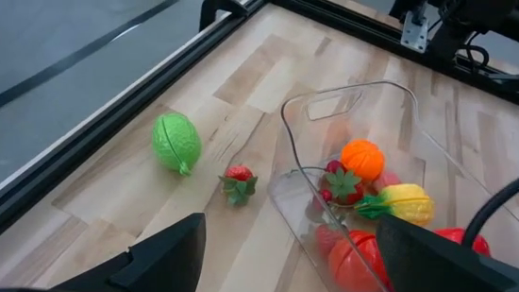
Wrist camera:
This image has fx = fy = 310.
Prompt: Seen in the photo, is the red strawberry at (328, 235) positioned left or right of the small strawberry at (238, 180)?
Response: Right.

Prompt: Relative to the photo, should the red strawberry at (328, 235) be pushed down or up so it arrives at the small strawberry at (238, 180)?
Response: Up.

